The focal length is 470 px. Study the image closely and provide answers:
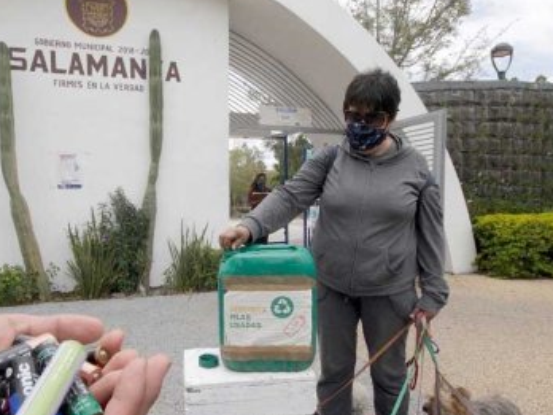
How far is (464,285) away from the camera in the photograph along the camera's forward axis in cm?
661

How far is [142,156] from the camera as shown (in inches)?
231

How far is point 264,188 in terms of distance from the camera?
32.2ft

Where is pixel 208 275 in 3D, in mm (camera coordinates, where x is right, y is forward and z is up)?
(-870, 5946, -864)

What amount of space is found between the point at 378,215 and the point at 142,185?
14.4 feet

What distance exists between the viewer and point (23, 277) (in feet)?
17.0

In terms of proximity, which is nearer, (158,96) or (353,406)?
(353,406)

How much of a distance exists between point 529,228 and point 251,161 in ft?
90.3

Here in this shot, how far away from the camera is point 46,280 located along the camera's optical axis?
17.6 ft

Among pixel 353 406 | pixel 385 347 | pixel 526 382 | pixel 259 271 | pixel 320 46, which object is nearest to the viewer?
pixel 259 271

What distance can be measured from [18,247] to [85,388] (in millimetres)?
5222

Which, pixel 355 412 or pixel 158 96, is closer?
pixel 355 412

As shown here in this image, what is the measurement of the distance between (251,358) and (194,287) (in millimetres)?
4607

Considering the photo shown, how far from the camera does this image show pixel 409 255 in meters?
2.14

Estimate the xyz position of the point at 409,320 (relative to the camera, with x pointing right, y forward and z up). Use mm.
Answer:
(573, 2147, -493)

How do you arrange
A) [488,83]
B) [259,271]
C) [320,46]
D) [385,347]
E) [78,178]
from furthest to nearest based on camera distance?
1. [488,83]
2. [320,46]
3. [78,178]
4. [385,347]
5. [259,271]

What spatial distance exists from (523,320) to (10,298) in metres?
5.50

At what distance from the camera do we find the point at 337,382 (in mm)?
2312

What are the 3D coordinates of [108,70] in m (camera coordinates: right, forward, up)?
(-2.10, 5.67, 1.71)

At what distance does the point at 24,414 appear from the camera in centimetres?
80

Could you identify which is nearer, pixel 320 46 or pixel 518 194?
pixel 320 46

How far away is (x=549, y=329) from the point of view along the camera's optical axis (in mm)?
4794

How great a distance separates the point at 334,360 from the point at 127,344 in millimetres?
2229
